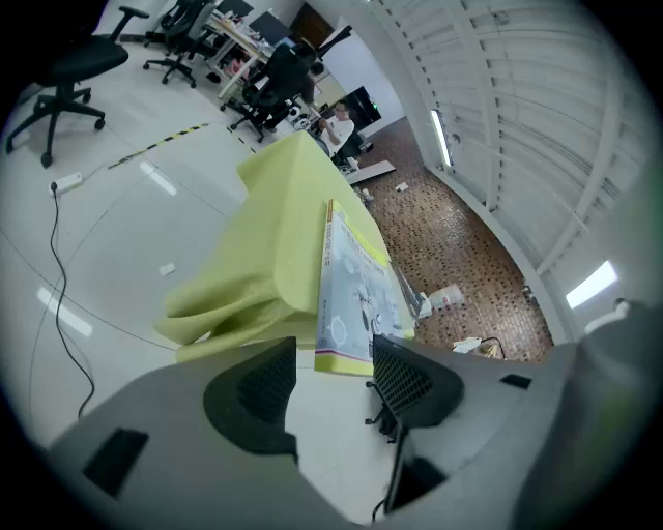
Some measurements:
ok so point (447, 232) and point (392, 209), which one is further away from the camera in this shot -> Point (392, 209).
How far away from the viewer does point (423, 337) sit? -> Roughly 2.09 m.
How far from the camera would you say point (462, 195) is? -> Roughly 2.80 m.
Work out how far point (426, 229) is from the camera's viewpoint. -> Roughly 2.97 m.
How much distance separates the camera from point (421, 238)? -> Roughly 2.94 m.
